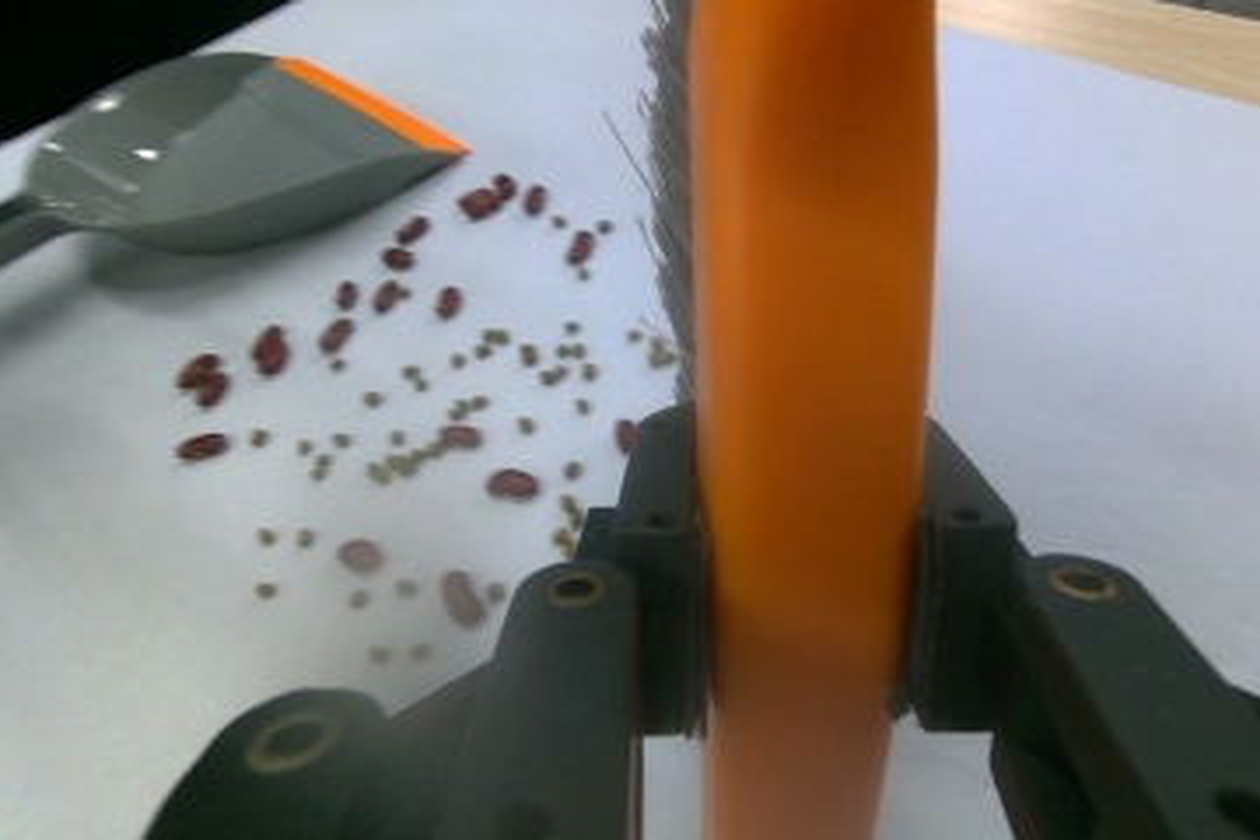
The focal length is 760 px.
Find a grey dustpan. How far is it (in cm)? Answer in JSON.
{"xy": [215, 148], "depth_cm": 38.5}
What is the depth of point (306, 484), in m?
0.244
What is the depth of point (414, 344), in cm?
27.7
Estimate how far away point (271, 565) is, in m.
0.227
